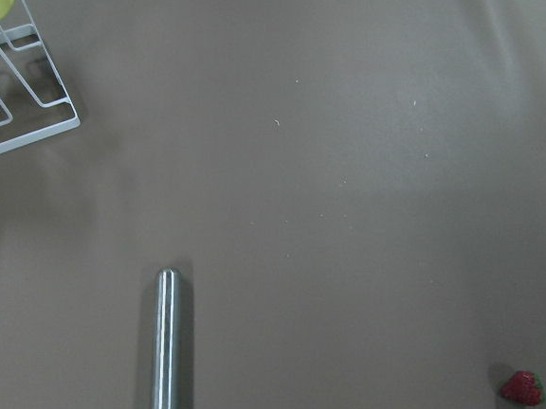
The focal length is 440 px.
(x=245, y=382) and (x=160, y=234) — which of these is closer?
(x=245, y=382)

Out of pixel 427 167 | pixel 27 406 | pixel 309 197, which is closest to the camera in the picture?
pixel 27 406

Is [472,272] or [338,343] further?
[472,272]

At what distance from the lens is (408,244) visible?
0.47 metres

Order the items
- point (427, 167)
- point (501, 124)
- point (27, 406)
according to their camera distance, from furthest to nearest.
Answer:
point (501, 124)
point (427, 167)
point (27, 406)

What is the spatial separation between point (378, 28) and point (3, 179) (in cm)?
47.5

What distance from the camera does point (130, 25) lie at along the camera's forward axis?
0.52m

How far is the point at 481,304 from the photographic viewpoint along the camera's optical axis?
0.46 m

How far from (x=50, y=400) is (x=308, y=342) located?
0.23 m

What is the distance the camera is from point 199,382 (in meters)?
0.39

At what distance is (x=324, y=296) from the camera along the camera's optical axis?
1.432ft

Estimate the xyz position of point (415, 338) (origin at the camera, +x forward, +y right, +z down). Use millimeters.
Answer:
(437, 141, 133)

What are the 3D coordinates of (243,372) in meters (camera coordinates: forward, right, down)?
(0.396, -0.027, 0.153)

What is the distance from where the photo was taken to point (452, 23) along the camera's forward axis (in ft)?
2.00

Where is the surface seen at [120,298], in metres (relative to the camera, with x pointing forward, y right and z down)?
(0.401, -0.140, 0.087)

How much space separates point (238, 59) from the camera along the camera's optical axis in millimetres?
525

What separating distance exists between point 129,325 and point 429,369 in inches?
11.38

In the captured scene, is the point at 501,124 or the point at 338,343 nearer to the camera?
the point at 338,343

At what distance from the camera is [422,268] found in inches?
18.37

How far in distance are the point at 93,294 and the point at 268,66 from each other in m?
0.32

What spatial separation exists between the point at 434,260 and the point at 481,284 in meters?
0.06

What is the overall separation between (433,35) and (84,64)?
44.0 cm

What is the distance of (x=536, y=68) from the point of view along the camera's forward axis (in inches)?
23.84
